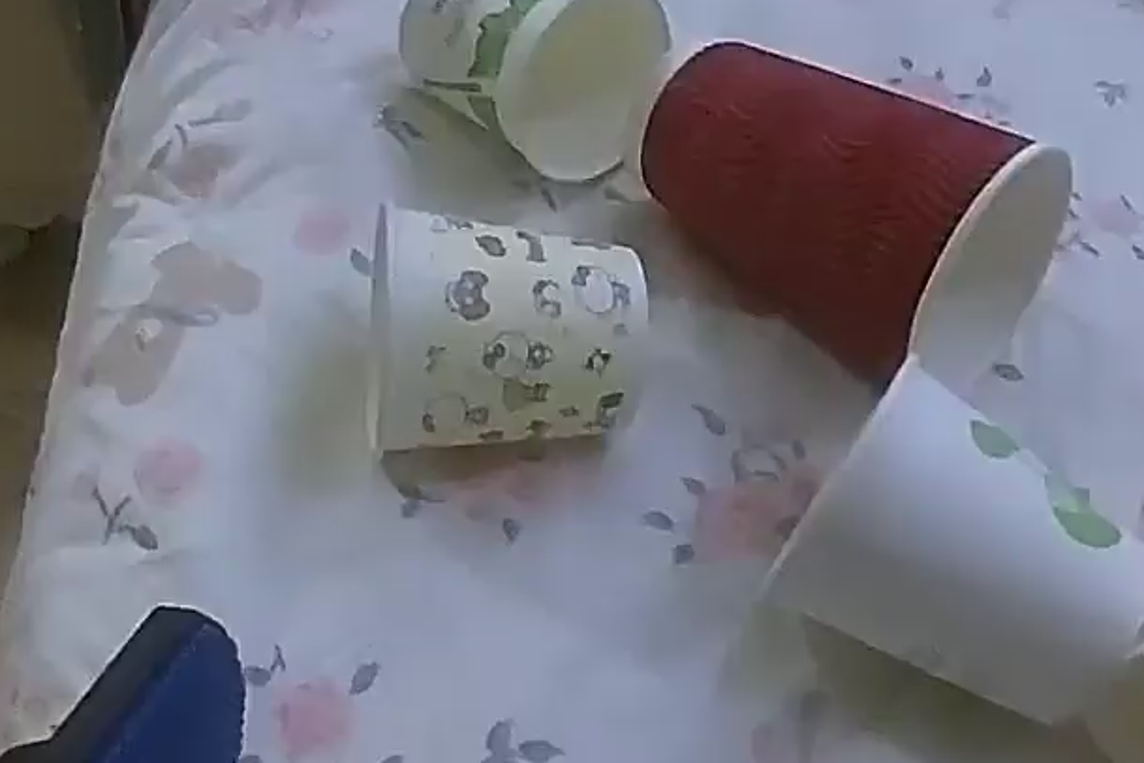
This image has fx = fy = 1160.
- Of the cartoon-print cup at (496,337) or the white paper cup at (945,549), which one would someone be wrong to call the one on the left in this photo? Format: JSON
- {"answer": "the white paper cup"}
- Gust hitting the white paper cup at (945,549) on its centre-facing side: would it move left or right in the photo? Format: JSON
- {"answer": "right"}
